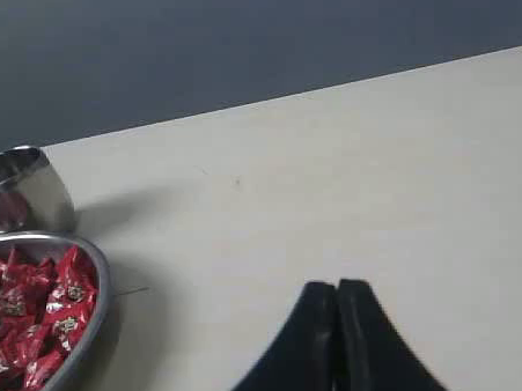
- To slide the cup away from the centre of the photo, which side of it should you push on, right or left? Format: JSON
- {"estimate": "right"}
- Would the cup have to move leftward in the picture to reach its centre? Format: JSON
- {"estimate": "no"}
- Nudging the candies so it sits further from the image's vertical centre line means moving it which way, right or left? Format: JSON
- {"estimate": "left"}
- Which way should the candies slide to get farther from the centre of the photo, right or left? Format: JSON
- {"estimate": "left"}
